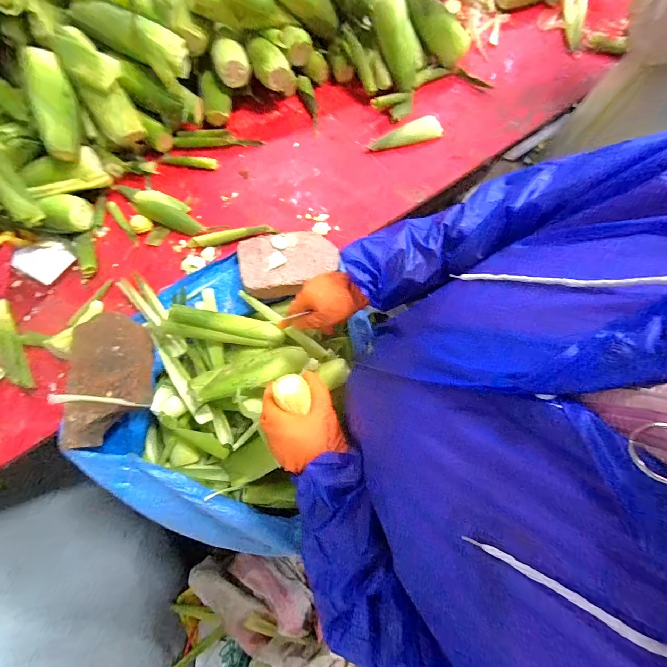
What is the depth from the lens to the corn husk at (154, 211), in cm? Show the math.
Opposite edges: (118, 185), (200, 233)
Real span across the line of sight ≈ 19.3 cm
Span in the image = √((200 − 118)² + (233 − 185)²) = 95 px
Focal length ≈ 310 px
Depth = focal length × real span ÷ span in the image = 310 × 19.3 ÷ 95 = 63.0 cm
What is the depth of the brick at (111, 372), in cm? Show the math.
Opposite edges: (110, 312), (93, 447)
Real span across the line of sight ≈ 22.1 cm
Span in the image = √((110 − 93)² + (447 − 312)²) = 136 px
Depth = focal length × real span ÷ span in the image = 310 × 22.1 ÷ 136 = 50.4 cm
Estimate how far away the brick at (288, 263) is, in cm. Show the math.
Opposite edges: (239, 272), (339, 256)
Real span across the line of sight ≈ 19.5 cm
Span in the image = √((339 − 239)² + (272 − 256)²) = 101 px
Depth = focal length × real span ÷ span in the image = 310 × 19.5 ÷ 101 = 59.9 cm
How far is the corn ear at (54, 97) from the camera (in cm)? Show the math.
Opposite edges: (33, 47), (73, 161)
Real span across the line of sight ≈ 21.7 cm
Span in the image = √((73 − 33)² + (161 − 47)²) = 121 px
Depth = focal length × real span ÷ span in the image = 310 × 21.7 ÷ 121 = 55.6 cm
